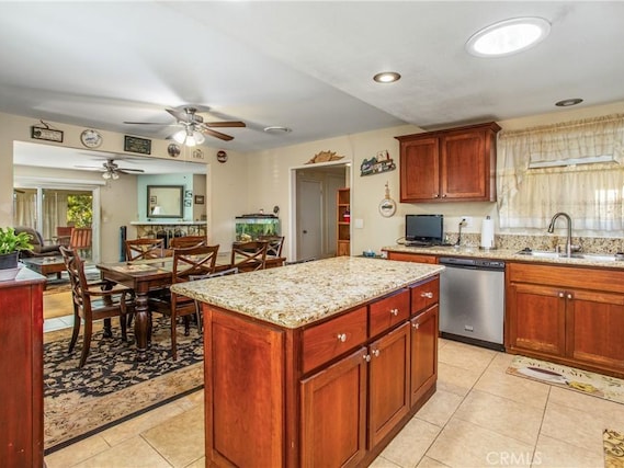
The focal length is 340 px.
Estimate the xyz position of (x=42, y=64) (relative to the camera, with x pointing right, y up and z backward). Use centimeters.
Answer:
(-198, 125, -253)

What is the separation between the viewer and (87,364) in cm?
281

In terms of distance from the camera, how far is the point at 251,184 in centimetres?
600

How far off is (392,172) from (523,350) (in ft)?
7.79

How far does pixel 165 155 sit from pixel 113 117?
3.74ft

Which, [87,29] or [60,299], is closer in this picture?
[87,29]

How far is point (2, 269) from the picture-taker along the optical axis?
4.82 ft

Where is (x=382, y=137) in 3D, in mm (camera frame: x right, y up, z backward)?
(898, 1235, -4380)

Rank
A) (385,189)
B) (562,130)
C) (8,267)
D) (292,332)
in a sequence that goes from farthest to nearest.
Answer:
1. (385,189)
2. (562,130)
3. (8,267)
4. (292,332)

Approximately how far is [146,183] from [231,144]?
5.07m

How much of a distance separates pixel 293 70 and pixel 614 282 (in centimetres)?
285

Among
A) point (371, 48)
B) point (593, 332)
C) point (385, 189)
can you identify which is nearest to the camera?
point (371, 48)

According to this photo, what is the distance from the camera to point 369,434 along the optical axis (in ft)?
5.25

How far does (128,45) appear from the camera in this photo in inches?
88.0

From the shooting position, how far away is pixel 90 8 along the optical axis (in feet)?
6.09

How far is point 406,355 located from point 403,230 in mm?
2537

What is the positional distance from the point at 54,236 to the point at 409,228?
27.9 ft

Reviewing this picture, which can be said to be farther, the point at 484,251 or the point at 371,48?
the point at 484,251

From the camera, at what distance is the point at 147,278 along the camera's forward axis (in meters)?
2.83

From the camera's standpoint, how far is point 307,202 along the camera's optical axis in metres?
6.81

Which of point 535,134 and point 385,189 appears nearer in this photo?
point 535,134

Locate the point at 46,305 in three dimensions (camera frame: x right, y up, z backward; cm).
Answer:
(-364, -98, -473)

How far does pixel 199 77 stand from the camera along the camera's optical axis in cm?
274
